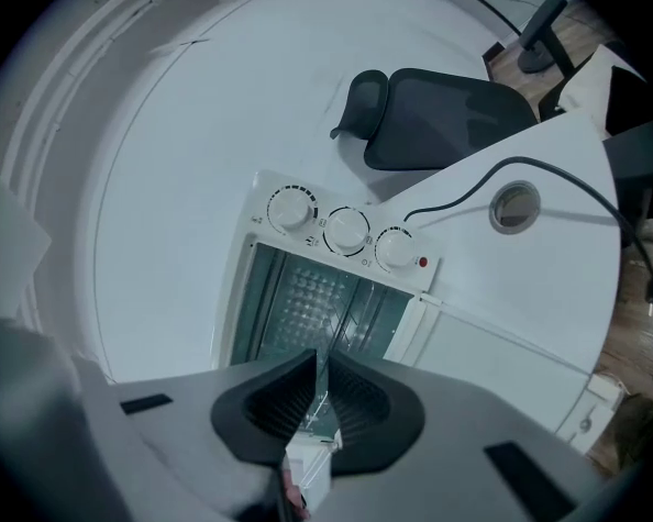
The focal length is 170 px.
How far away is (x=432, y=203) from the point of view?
280 millimetres

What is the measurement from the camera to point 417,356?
0.584 ft

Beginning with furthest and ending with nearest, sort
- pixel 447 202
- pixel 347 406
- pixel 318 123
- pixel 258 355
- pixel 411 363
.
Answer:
pixel 318 123, pixel 258 355, pixel 447 202, pixel 411 363, pixel 347 406

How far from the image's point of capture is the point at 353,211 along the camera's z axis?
0.16 m

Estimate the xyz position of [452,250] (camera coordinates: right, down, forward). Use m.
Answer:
(0.179, -0.017, 0.205)

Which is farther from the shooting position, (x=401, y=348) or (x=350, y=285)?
(x=350, y=285)

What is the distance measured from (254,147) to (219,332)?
64.0 centimetres

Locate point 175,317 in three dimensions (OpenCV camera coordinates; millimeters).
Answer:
(-659, 240, 546)

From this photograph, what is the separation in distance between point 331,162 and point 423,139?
0.32 m

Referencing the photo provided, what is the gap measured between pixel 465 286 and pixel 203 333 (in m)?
0.84

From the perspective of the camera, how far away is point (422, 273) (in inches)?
7.67

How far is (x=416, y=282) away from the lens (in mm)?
195

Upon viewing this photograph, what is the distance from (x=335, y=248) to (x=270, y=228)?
2.88 inches

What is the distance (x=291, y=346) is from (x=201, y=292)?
42.4 centimetres

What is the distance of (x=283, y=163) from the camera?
0.54 m

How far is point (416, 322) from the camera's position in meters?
0.19

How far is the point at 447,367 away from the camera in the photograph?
0.462 feet

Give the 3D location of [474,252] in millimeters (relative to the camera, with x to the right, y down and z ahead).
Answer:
(183, -12, 167)

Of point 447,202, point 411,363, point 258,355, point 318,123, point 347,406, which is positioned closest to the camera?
point 347,406

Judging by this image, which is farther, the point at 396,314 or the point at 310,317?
the point at 310,317

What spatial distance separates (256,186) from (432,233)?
0.905ft

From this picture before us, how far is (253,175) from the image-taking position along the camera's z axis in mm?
536

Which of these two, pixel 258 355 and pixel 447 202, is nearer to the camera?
pixel 447 202
